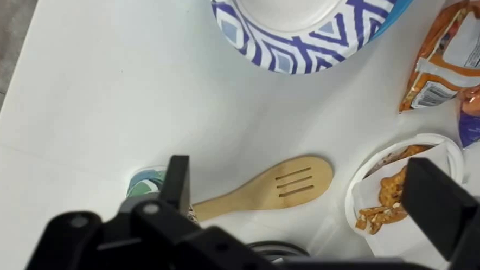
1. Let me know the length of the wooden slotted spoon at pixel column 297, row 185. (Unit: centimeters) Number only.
15.8
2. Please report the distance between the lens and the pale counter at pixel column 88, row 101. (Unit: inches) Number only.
13.8
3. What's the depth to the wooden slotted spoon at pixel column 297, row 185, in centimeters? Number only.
43.8
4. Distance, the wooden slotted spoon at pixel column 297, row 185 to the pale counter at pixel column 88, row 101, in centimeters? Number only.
23.5
